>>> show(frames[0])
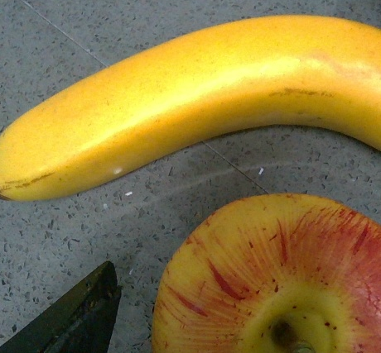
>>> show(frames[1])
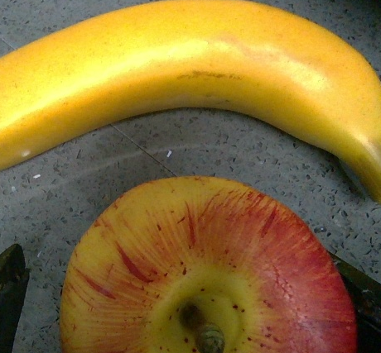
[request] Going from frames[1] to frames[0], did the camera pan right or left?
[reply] left
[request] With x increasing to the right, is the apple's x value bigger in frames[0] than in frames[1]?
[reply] yes
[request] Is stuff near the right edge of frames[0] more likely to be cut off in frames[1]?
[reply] no
